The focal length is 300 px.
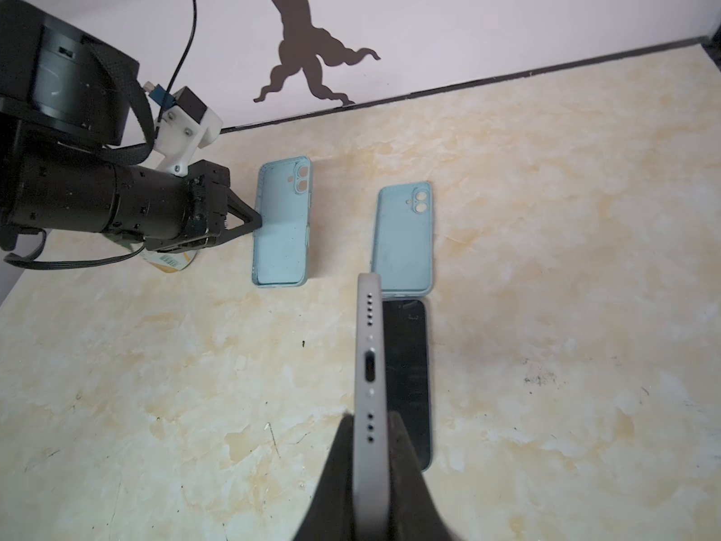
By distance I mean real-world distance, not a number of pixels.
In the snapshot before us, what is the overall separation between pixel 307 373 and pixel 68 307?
1.458ft

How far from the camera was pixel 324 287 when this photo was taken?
37.9 centimetres

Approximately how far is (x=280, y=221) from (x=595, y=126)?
0.413m

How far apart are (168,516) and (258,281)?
234 millimetres

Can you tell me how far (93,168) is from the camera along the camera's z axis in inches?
9.07

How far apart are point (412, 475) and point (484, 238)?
31.7cm

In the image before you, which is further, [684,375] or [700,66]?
[700,66]

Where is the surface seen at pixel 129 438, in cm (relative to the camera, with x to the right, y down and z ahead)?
(-26.7, 18.1, 36.7)

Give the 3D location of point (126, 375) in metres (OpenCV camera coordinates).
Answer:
(-0.303, 0.126, 0.409)

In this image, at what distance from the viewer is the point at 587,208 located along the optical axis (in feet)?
1.068

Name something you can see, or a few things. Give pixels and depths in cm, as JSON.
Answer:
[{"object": "empty blue case", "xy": [282, 234], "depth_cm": 36.6}, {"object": "pale phone", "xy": [371, 328], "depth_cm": 9.4}]

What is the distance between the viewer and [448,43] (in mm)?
466

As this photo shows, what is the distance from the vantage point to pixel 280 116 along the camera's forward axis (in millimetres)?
603

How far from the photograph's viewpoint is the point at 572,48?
0.445 m

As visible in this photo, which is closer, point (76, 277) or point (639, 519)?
point (639, 519)

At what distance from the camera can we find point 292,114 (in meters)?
0.594

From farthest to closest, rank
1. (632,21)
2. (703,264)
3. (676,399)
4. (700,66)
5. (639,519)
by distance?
(632,21) → (700,66) → (703,264) → (676,399) → (639,519)

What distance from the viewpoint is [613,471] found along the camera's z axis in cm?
23.0
